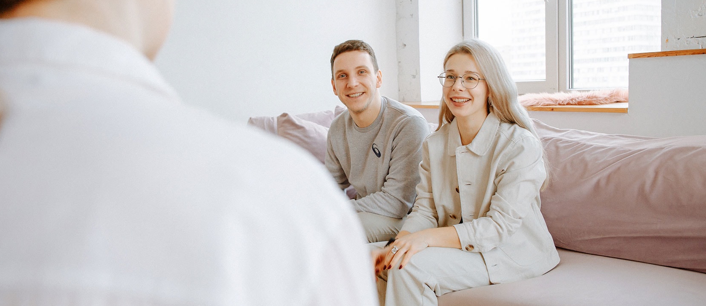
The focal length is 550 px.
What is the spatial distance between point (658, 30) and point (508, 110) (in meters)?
2.07

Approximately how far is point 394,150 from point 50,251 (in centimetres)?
200

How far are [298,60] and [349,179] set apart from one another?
1.67m

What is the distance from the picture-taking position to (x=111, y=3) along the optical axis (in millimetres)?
342

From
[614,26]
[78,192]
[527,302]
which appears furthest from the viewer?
[614,26]

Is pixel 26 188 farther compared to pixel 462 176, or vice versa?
pixel 462 176

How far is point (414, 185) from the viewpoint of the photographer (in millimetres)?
2207

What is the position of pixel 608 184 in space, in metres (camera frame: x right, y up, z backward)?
(0.83, -0.10, -1.82)

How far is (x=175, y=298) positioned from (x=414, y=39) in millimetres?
4133

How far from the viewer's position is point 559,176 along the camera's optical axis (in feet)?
6.40

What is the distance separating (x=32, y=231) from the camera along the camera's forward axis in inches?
10.2

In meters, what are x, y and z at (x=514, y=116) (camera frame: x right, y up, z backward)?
(0.54, 0.12, -1.87)

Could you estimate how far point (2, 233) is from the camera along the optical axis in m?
0.26

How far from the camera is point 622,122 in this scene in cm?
297

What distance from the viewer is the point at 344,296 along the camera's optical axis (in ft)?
0.99

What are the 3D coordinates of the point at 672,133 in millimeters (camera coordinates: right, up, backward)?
(1555, 94, -2745)

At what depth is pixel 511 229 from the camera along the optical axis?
1707 mm

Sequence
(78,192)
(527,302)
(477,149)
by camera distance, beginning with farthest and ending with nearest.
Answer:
(477,149), (527,302), (78,192)

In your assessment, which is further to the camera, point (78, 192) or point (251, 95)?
point (251, 95)

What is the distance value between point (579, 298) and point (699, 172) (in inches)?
21.7

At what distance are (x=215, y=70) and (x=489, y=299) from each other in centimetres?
243

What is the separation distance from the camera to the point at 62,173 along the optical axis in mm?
264

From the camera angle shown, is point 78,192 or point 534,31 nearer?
point 78,192
